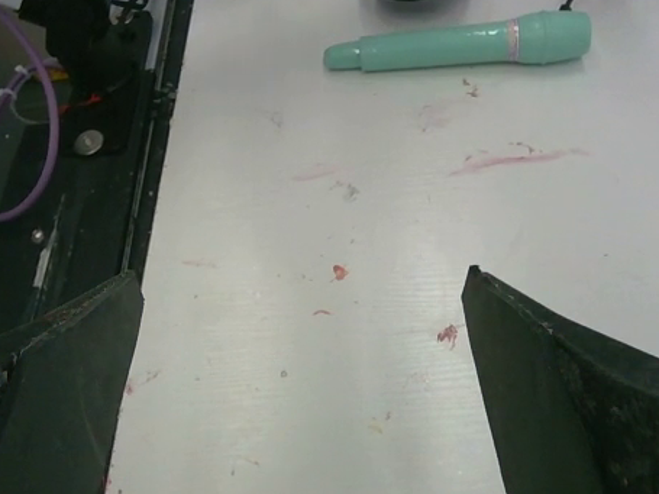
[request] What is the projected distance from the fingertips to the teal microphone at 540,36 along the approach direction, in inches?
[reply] Something like 13.8 in.
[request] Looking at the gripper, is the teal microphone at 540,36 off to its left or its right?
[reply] Looks like right.
